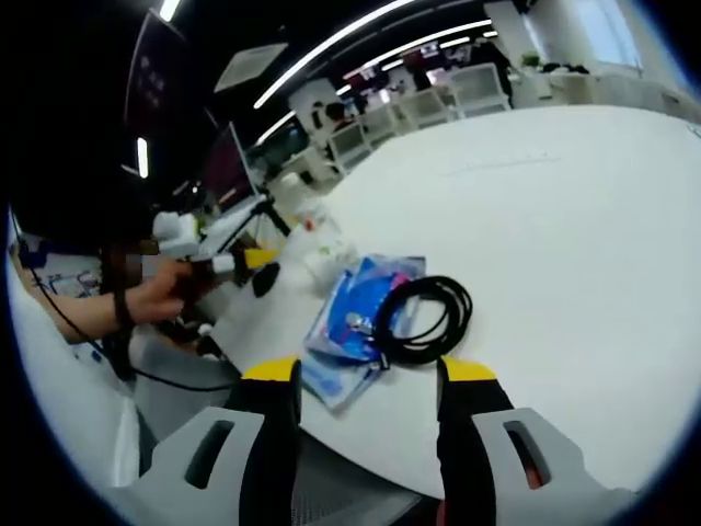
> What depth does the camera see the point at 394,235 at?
Roughly 415 mm
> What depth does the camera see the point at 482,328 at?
Roughly 207 mm
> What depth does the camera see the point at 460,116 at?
Roughly 1582 mm
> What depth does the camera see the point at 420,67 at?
Roughly 2333 mm
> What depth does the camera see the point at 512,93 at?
Roughly 1857 mm
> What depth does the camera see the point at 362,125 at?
Roughly 2324 mm
